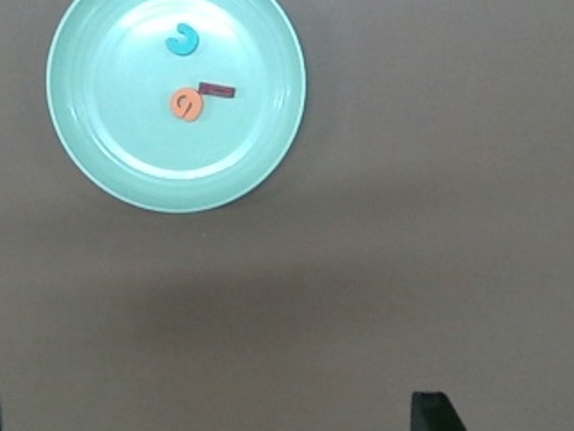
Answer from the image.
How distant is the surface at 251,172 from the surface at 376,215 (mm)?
Around 111 mm
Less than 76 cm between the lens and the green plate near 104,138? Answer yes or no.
Yes
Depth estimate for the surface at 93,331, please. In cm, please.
Around 57.8 cm
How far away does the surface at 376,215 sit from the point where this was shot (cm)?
Around 57.3 cm
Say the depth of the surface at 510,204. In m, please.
Around 0.579 m
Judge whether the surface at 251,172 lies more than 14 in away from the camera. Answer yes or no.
Yes
